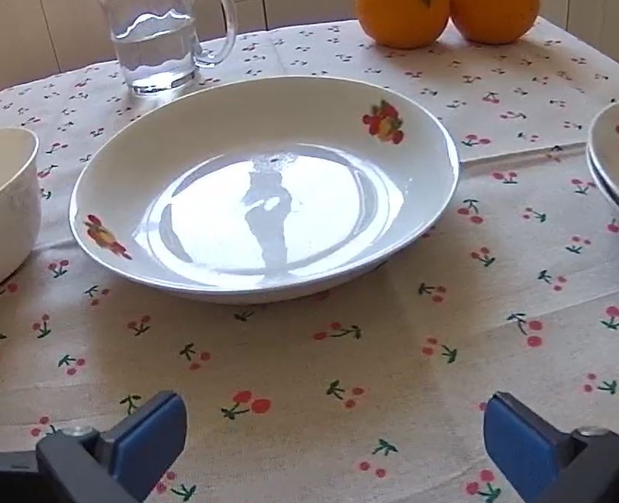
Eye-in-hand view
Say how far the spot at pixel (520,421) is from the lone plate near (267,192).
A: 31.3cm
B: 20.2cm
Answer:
B
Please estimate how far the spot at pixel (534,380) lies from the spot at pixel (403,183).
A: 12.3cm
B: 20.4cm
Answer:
A
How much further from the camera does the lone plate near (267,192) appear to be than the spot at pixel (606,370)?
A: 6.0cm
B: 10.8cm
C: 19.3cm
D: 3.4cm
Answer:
B
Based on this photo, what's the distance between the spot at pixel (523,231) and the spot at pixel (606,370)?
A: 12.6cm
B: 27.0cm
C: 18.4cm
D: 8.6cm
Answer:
D
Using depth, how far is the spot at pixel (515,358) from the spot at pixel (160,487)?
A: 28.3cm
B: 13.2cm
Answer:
B
